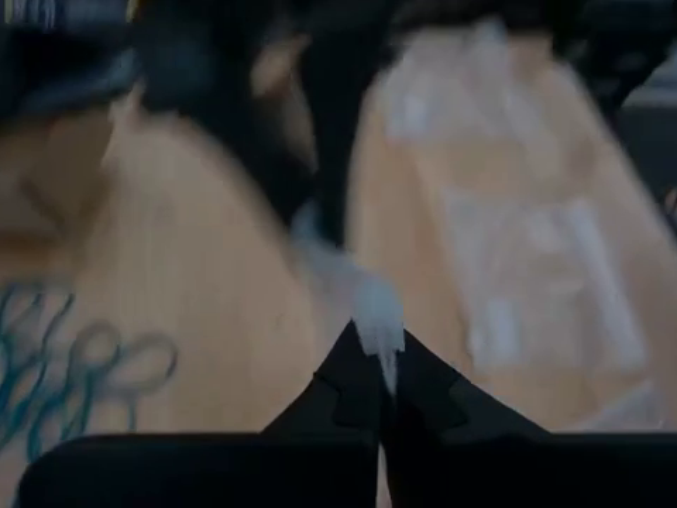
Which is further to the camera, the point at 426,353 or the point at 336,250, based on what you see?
the point at 336,250

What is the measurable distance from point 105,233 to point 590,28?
0.623 m

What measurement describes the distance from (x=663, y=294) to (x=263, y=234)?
14.01 inches

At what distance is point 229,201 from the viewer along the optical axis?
14.66 inches

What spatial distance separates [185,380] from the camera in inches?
11.67

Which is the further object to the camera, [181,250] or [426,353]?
[181,250]

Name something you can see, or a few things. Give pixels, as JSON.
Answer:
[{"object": "teal-blue rubber bands", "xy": [33, 381]}]

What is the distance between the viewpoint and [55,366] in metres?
0.286

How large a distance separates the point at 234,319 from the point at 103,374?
0.089 metres

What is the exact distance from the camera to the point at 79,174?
31.0cm

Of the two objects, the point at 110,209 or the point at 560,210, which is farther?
the point at 560,210

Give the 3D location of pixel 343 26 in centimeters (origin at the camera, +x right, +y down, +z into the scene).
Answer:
(0.1, -5.8, 11.6)

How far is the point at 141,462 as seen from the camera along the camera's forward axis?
3.5cm

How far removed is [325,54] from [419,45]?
464 millimetres

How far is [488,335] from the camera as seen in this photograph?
0.352 m

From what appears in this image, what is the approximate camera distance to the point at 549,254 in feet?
1.321

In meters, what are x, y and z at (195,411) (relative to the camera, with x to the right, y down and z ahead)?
(-0.091, 0.100, 0.288)

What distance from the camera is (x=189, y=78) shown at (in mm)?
116
